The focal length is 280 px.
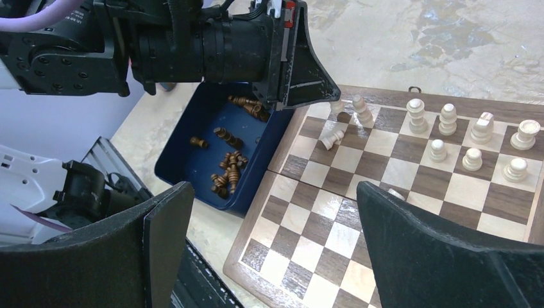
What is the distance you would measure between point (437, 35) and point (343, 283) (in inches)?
13.10

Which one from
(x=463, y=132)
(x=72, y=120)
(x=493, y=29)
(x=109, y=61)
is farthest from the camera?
(x=72, y=120)

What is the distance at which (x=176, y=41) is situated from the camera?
0.215m

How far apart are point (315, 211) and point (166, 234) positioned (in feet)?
0.752

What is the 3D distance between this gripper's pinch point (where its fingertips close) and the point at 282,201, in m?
0.201

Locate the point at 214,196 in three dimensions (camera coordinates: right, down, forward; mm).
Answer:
(-98, 59, 435)

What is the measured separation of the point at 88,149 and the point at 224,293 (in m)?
0.557

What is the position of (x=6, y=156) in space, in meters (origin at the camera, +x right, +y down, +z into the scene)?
(-0.332, -0.003, 0.338)

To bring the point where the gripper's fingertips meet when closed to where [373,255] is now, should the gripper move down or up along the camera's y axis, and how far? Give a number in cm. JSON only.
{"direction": "down", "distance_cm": 2.8}

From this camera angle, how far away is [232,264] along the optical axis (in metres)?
0.348

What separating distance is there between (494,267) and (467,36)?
38.7 centimetres

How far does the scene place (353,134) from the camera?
0.337 m

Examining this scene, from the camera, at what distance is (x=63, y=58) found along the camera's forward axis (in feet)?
0.632

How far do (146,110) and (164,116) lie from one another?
81mm

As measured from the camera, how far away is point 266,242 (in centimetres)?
33.6

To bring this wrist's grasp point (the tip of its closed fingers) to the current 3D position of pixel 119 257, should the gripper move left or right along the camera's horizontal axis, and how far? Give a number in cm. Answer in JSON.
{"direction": "left", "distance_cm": 4.4}

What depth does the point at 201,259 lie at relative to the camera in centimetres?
40.4

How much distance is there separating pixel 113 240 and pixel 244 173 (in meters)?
0.274

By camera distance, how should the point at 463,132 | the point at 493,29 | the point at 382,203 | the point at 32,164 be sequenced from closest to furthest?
the point at 382,203 < the point at 463,132 < the point at 493,29 < the point at 32,164

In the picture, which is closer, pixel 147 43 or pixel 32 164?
pixel 147 43

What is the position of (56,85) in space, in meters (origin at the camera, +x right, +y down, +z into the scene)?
(-0.169, -0.057, 0.211)

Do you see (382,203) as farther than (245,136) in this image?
No

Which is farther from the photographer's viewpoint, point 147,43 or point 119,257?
point 147,43

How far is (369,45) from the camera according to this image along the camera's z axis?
40.9cm

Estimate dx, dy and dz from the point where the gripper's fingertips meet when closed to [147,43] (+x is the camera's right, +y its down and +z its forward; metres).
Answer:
(-0.098, -0.104, 0.064)

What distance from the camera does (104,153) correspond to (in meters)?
0.653

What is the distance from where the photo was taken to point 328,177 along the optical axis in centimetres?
33.0
